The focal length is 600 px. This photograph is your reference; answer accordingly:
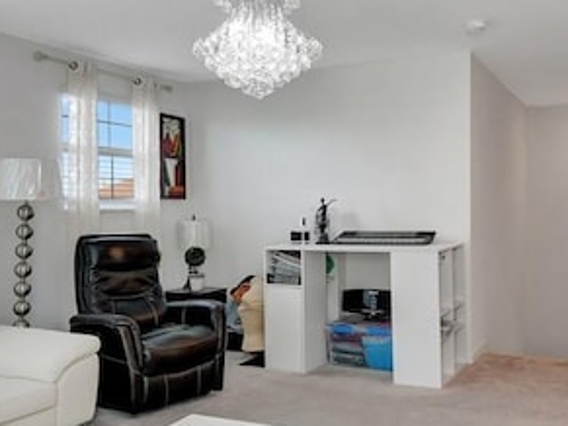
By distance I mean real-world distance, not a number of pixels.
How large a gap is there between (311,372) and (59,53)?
3.02m

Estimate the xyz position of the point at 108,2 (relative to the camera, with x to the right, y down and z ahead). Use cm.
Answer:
(-100, -121, 360)

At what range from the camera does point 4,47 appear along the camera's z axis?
169 inches

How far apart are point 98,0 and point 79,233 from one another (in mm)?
1785

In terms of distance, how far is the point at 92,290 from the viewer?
13.2 ft

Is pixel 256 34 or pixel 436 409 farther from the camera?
pixel 436 409

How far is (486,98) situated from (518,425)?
2.81 meters

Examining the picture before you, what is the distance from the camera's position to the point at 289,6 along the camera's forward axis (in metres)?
2.66

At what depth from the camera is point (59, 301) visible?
464 centimetres

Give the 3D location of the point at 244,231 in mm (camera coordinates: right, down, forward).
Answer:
(-335, 168, 5591)

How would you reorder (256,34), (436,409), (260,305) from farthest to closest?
(260,305) > (436,409) > (256,34)

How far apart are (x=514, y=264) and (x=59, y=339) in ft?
15.0

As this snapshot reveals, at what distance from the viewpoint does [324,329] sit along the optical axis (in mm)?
4824

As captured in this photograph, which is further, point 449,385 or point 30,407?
point 449,385

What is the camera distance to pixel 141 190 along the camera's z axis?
517 cm

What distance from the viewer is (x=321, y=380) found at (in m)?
4.35

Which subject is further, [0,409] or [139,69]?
[139,69]

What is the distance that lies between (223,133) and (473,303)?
2718mm

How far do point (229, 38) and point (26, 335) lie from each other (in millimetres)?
1977

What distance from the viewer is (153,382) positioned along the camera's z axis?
3626 mm

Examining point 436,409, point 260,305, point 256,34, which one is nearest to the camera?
point 256,34

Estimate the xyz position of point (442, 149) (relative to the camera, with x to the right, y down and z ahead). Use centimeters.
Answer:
(124, -49, 458)

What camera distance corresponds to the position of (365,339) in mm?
4571
